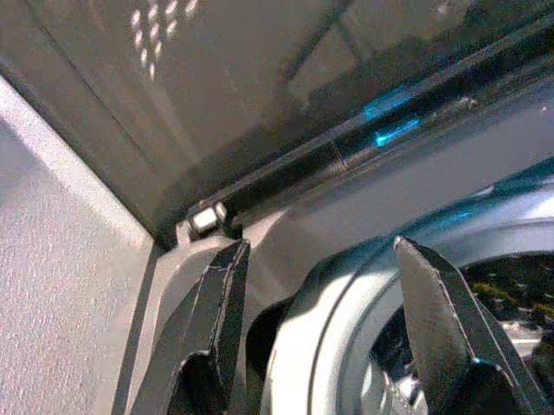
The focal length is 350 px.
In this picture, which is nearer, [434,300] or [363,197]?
[434,300]

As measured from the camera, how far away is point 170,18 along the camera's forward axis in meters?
0.225

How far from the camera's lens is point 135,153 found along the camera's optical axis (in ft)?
0.899

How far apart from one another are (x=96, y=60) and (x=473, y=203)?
34.8 cm

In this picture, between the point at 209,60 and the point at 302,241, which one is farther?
the point at 302,241

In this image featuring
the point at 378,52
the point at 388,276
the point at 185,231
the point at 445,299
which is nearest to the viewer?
the point at 445,299

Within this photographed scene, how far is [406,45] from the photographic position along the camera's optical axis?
9.24 inches

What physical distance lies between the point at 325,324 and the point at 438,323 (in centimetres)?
27.3

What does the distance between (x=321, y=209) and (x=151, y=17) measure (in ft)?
0.589

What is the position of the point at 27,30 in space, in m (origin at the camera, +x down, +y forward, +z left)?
(-0.115, 0.227, 0.166)

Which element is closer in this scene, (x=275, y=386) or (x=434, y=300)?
(x=434, y=300)

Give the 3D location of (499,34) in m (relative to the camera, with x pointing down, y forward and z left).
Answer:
(-0.113, 0.229, -0.145)

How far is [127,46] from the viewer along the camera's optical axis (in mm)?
233

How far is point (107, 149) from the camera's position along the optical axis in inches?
10.71

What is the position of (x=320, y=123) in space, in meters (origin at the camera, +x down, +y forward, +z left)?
(-0.063, 0.266, -0.030)

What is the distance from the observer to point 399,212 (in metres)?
0.288

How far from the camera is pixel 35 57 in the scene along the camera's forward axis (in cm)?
23.6

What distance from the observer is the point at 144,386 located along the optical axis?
64mm

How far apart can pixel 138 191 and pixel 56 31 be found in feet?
0.406

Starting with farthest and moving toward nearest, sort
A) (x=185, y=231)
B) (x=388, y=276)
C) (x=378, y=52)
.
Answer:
1. (x=388, y=276)
2. (x=185, y=231)
3. (x=378, y=52)

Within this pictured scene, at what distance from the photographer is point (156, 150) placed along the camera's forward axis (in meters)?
0.274

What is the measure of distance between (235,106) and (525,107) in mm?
203

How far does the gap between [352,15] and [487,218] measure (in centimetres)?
23.6
